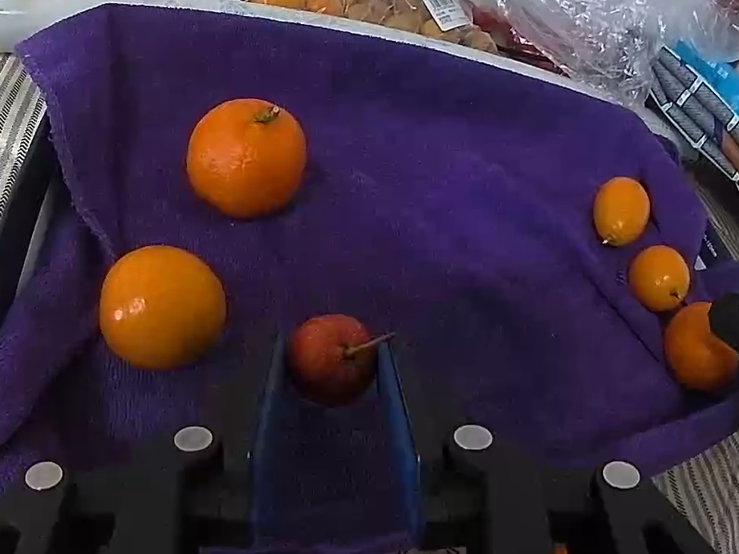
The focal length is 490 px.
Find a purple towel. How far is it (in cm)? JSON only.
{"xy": [438, 221], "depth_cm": 20.1}
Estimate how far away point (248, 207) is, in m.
0.163
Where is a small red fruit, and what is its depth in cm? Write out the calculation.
Location: (330, 351)
Edge pixels: (314, 401), (346, 316)
Apparent size = √((346 - 314)² + (401 - 316)²) = 91 px
Real size ≈ 2.2 cm
Depth = focal length × real size / apparent size = 490 × 2.2 / 91 = 11.8 cm
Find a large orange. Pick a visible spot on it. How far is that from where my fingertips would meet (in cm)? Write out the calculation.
Where the fingertips would meet: pixel (329, 346), depth ≈ 13.1 cm
Large orange: pixel (246, 152), depth ≈ 15.5 cm
Forward = object depth - fingertip depth = 15.5 - 13.1 = 2.4 cm
Right of the fingertips ≈ -2.6 cm
Down from the fingertips ≈ -5.6 cm
Total distance = √(forward² + right² + down²) = √(2.4² + (-2.6)² + (-5.6)²) = 6.6 cm
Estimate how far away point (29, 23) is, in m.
0.197
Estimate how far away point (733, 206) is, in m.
0.341
